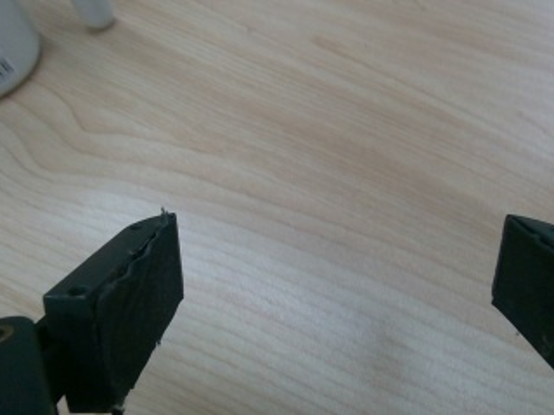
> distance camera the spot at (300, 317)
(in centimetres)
Roughly 14.4 centimetres from the viewpoint.
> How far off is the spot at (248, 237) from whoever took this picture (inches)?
6.2 inches.
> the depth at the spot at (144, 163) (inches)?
Looks like 6.9 inches.
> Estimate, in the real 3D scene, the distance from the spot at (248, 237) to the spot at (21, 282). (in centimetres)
Around 8.8 centimetres.
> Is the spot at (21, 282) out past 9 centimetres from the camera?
yes
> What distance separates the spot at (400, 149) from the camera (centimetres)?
Roughly 17.6 centimetres.
